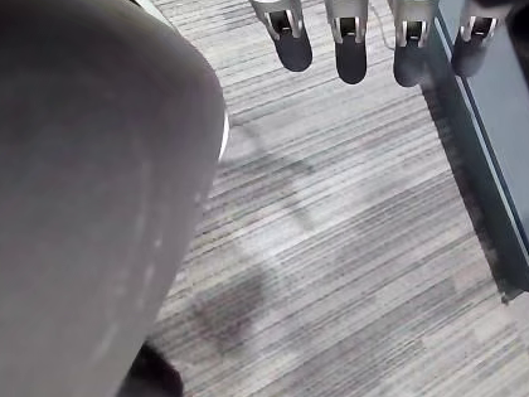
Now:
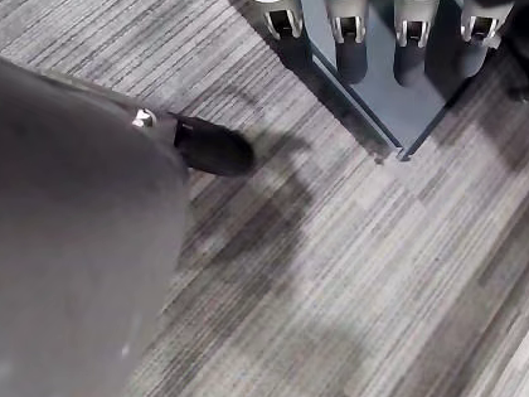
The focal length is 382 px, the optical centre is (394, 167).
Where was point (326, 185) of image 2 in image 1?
[455, 306]
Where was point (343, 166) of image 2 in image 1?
[473, 294]
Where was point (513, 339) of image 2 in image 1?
out of view
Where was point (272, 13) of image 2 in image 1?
on the gripper
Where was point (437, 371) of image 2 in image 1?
out of view
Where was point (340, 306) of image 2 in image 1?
out of view
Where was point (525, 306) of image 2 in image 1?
out of view
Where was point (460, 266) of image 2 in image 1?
out of view
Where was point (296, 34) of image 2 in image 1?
on the gripper
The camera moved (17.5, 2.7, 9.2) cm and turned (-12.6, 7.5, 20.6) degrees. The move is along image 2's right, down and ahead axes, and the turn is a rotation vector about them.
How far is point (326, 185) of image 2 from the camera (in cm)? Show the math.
In image 1: (455, 306)
Lens distortion: small
With the camera's turn undone = (455, 306) rotated by (12.6, -7.5, -20.6) degrees = (431, 197)
Shift in x = 431 - 326 = 105 px
Pixels from centre = 431 - 394 = 37 px
Depth = (focal length × move right - pixels from centre × move ahead) / shift = (382 × 17.5 - 37 × 9.2) / 105 = (6685 - 340.4) / 105 = 6344.6 / 105 = 60.4 cm
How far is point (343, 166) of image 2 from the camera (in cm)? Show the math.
In image 1: (473, 294)
Lens distortion: small
With the camera's turn undone = (473, 294) rotated by (12.6, -7.5, -20.6) degrees = (443, 181)
Shift in x = 443 - 343 = 100 px
Pixels from centre = 443 - 394 = 49 px
Depth = (focal length × move right - pixels from centre × move ahead) / shift = (382 × 17.5 - 49 × 9.2) / 100 = (6685 - 450.8) / 100 = 6234.2 / 100 = 62.3 cm
